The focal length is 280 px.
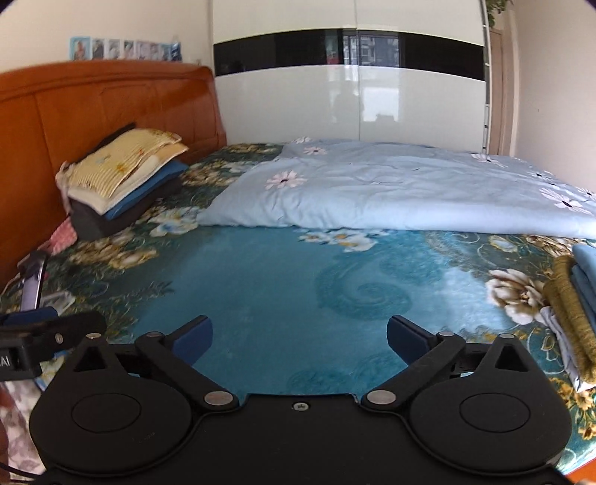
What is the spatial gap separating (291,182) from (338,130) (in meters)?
1.327

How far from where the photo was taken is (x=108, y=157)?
639 millimetres

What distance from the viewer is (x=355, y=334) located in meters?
0.357

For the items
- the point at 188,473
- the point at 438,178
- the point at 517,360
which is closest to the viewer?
the point at 188,473

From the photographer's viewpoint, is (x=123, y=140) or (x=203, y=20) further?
(x=203, y=20)

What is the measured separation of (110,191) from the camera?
23.94 inches

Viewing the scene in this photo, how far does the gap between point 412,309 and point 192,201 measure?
77.5 cm

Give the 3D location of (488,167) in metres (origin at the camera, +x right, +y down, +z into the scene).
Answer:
(0.845, -0.375, 1.021)

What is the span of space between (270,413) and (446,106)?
217.7 centimetres

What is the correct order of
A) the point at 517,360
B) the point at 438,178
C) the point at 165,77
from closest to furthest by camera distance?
the point at 517,360 → the point at 438,178 → the point at 165,77

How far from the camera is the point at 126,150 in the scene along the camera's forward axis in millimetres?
690

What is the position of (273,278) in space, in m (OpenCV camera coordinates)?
(-0.052, 0.051, 0.484)

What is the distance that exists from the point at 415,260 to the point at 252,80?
1.874 meters

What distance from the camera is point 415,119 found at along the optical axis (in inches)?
68.16

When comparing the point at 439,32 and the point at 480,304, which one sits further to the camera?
the point at 439,32

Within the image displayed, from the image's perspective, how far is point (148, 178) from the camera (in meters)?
0.749

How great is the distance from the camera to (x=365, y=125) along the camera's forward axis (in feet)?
5.970

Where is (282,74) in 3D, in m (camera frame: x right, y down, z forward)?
(-0.147, -1.260, 1.713)

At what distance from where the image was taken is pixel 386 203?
61.8 centimetres

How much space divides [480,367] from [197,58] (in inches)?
85.85

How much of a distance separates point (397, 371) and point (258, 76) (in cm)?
206.4

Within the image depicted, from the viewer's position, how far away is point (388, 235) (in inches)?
23.66

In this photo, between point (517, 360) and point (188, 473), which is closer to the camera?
point (188, 473)
